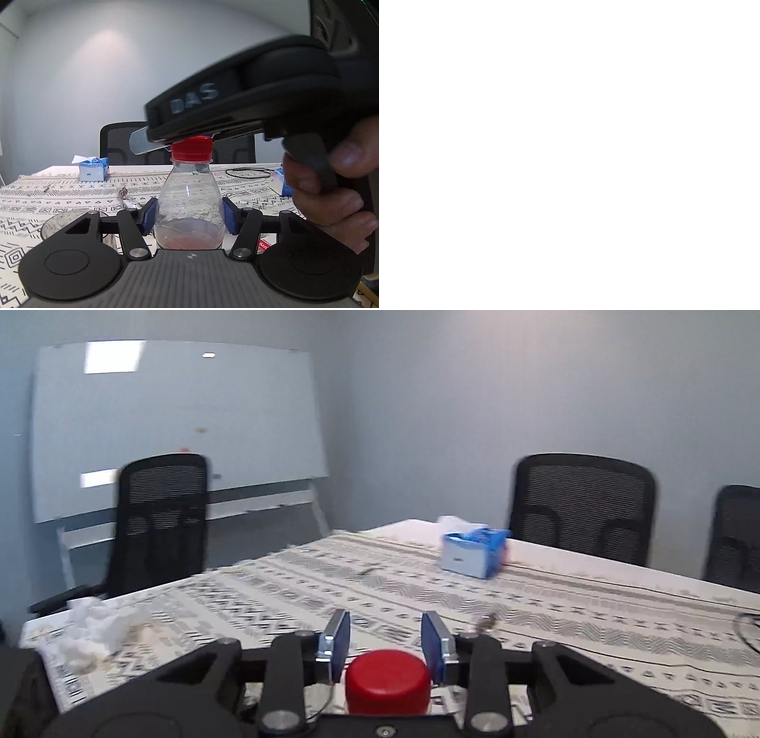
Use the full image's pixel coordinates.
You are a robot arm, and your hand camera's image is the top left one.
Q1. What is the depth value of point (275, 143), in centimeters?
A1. About 200.1 centimeters.

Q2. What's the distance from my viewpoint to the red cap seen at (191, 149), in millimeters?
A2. About 113 millimeters.

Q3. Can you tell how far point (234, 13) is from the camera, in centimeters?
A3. About 171.3 centimeters.

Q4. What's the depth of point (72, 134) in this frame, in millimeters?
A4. About 1476 millimeters.

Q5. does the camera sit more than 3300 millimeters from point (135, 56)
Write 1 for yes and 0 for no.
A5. 0

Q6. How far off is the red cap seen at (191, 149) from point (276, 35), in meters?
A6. About 2.915 meters.

